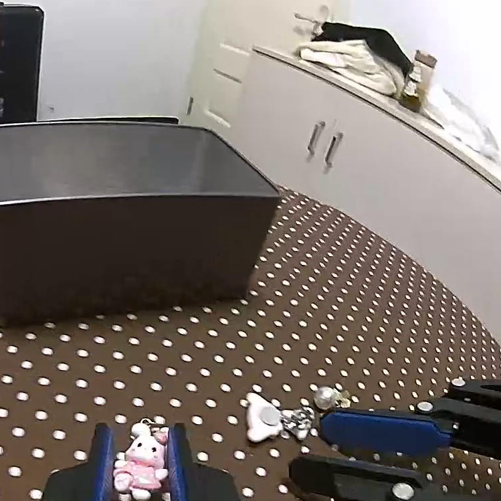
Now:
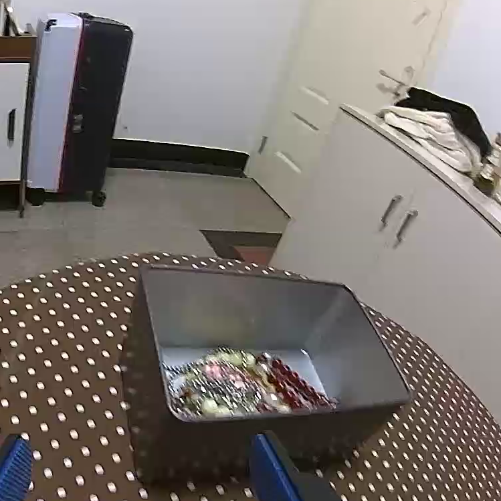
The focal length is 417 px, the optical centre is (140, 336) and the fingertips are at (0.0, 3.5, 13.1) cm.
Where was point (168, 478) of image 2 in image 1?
[25, 320]
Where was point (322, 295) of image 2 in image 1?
[186, 139]
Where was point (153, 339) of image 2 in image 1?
out of view
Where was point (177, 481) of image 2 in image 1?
[35, 322]
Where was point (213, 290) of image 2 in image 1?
[60, 141]
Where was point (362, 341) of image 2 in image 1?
[235, 172]
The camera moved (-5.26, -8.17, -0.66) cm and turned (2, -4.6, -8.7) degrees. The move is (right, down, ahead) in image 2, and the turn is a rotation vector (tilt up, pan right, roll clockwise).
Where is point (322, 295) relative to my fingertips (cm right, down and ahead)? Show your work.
Match in image 1: (186, 139)
Lens distortion: too large to triangulate
Depth by eye ≈ 24.6 cm
Right of the camera ≈ 11.5 cm
Down from the camera ≈ -2.6 cm
Offset = (right, down, depth) - fingertips = (11.5, -2.6, 24.6) - (0.0, 3.5, 13.1) = (11.5, -6.1, 11.5) cm
Between the fingers? no
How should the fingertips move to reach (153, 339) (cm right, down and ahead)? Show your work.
Match in image 1: out of view, so can't triangulate
Depth by eye ≈ 17.9 cm
Right of the camera = (x - centre x) · depth / focal length = (153 - 140) · 17.9 / 417 = 0.6 cm
Down from the camera = (y - centre y) · depth / focal length = (339 - 336) · 17.9 / 417 = 0.1 cm
Offset = (right, down, depth) - fingertips = (0.6, 0.1, 17.9) - (0.0, 3.5, 13.1) = (0.6, -3.4, 4.8) cm
Between the fingers? no
